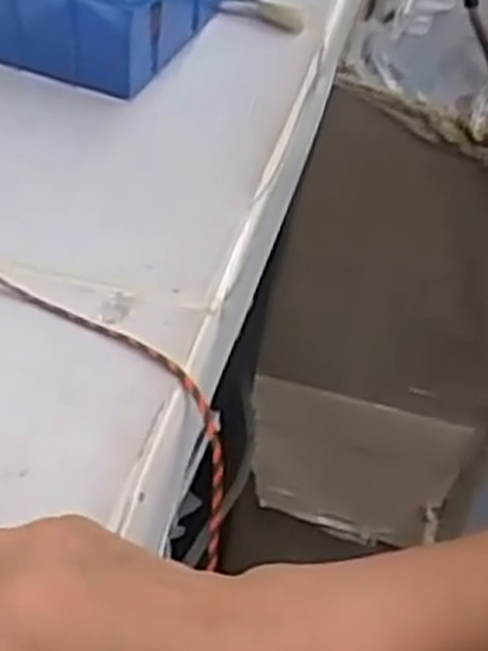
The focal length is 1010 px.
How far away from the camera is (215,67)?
639 millimetres

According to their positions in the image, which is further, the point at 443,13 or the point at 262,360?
the point at 443,13

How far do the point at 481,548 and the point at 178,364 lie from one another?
16.0 cm

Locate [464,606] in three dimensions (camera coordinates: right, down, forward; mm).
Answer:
(72, 92, 321)

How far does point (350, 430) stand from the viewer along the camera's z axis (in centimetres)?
98.0

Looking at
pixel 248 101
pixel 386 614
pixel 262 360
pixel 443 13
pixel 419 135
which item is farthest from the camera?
pixel 443 13

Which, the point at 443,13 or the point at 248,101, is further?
the point at 443,13

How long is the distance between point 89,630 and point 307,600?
75 mm

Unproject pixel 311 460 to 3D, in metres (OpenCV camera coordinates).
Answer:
(0.068, 0.135, 1.001)

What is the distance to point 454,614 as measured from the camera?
1.025ft

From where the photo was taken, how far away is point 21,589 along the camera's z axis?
0.238 meters

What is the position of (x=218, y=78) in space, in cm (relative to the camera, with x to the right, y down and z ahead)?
(-1.5, -14.6, 63.6)

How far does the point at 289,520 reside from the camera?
103.3 centimetres

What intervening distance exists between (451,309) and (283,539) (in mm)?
322

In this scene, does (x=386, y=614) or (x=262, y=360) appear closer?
(x=386, y=614)

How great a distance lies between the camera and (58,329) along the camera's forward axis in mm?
466

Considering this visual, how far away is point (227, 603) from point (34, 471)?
0.501 ft

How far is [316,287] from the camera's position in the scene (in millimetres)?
845

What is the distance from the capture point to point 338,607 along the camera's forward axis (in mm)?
290

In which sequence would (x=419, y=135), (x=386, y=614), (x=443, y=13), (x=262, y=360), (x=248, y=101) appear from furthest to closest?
1. (x=443, y=13)
2. (x=262, y=360)
3. (x=419, y=135)
4. (x=248, y=101)
5. (x=386, y=614)

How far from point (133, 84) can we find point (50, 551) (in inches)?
15.98

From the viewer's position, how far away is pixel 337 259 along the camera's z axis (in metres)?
0.822

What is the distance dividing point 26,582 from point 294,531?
0.815m
